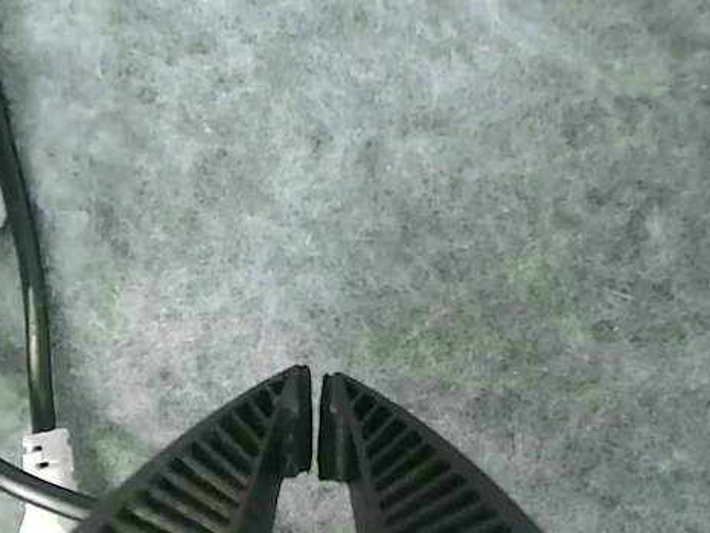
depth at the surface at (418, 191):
5.7 inches
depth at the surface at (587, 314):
5.5 inches
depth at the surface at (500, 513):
3.6 inches
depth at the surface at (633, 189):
5.5 inches
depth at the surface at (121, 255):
6.0 inches
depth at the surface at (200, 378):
5.9 inches
